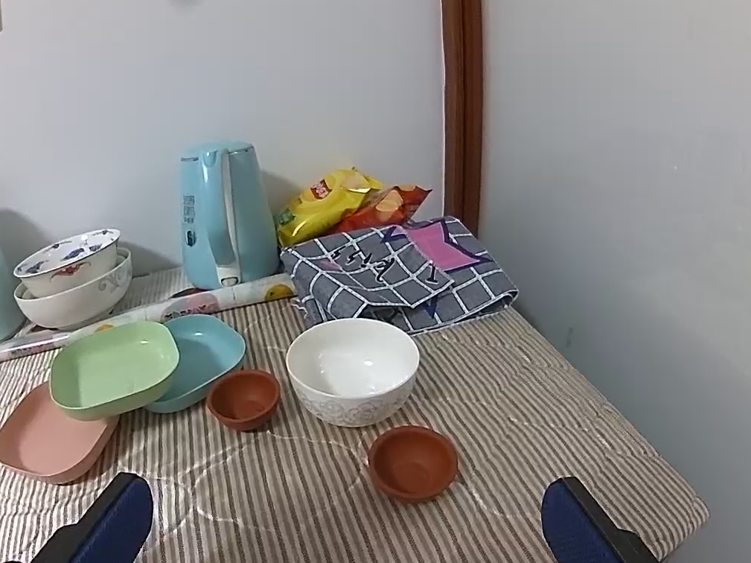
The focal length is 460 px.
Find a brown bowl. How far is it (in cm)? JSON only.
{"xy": [411, 462], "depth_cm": 37.6}
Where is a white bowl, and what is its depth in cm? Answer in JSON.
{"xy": [353, 371], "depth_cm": 46.3}
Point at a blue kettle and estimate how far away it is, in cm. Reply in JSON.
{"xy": [228, 234], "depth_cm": 55.1}
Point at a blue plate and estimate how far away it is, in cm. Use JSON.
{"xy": [212, 348], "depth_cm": 52.5}
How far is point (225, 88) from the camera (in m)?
0.626
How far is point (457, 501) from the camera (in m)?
0.353
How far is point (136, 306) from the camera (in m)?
0.609
